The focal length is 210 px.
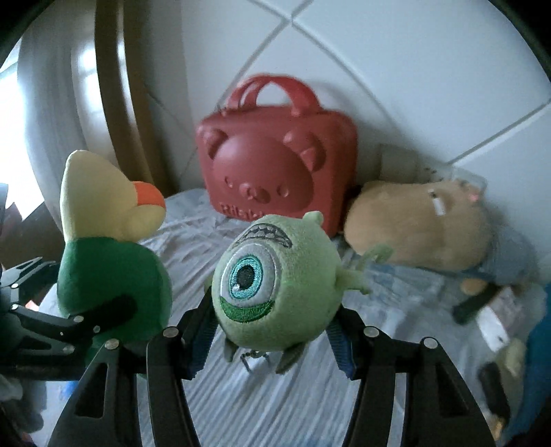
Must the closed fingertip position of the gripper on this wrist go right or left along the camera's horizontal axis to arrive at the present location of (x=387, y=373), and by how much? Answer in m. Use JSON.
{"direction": "right", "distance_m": 0.033}

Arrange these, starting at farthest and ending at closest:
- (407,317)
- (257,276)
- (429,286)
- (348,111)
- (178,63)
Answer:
(178,63) > (348,111) > (429,286) > (407,317) > (257,276)

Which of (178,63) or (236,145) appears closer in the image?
(236,145)

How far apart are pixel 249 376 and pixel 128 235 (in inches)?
8.43

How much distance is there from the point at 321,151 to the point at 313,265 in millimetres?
230

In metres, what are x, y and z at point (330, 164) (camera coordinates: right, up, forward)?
(0.079, 0.095, 0.270)

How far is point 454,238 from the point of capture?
22.7cm

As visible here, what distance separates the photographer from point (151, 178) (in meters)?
0.54

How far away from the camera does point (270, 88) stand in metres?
0.33

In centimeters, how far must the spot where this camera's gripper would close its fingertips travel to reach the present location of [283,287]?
6.2

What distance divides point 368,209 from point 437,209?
111mm

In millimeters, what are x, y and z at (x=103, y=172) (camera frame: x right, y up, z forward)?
(-110, 41, 102)

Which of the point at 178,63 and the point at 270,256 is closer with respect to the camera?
the point at 270,256

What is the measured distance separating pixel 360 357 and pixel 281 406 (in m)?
0.20

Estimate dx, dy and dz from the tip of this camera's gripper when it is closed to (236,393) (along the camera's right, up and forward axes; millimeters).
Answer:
(-44, -157, 71)

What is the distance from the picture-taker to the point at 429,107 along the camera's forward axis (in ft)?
0.81

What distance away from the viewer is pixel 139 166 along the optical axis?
1.726 feet

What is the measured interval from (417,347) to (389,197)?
0.27m

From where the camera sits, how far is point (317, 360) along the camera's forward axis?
9.05 inches

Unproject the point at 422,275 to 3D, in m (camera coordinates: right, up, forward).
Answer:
(0.272, -0.076, 0.309)

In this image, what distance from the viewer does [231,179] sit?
347 mm

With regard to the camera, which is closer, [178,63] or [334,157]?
[334,157]

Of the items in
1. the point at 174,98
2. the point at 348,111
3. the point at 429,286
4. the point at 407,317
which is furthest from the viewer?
the point at 174,98

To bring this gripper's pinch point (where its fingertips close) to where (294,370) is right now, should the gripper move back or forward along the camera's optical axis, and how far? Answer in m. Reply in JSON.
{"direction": "forward", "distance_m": 0.093}

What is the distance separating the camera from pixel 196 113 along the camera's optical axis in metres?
0.46

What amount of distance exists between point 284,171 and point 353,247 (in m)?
0.17

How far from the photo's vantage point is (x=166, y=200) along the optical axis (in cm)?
54.8
